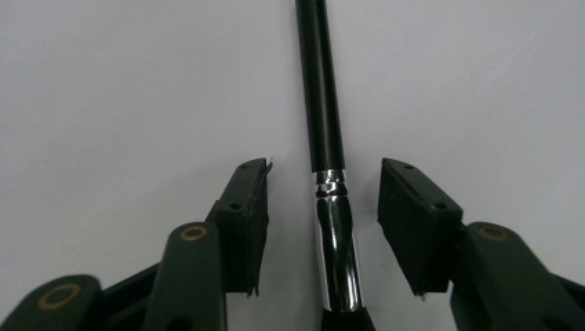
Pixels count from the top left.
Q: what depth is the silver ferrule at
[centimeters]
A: The camera is 8.6 centimetres from the silver ferrule.
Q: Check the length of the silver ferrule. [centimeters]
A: It's about 4.0 centimetres long.
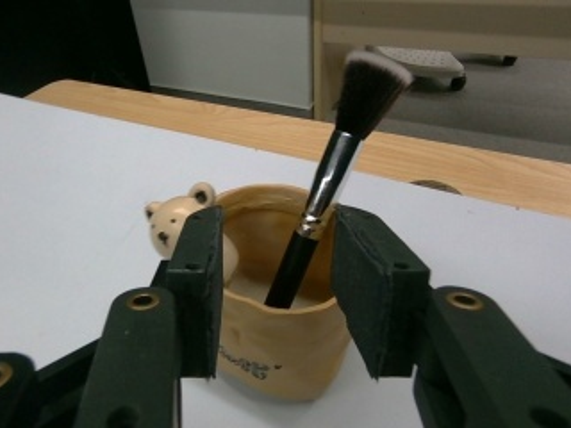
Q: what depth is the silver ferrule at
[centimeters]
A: The camera is 15.5 centimetres from the silver ferrule.
